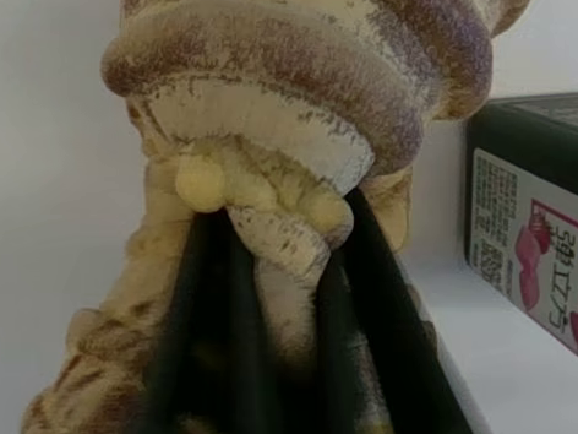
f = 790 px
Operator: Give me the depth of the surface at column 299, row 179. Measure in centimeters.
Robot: about 10.6 cm
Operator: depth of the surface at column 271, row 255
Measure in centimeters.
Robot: about 10.3 cm
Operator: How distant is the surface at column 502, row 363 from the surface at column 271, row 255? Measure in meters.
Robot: about 0.178 m
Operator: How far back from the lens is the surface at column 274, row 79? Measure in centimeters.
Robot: about 10.3 cm
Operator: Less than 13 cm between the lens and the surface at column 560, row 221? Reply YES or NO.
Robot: NO
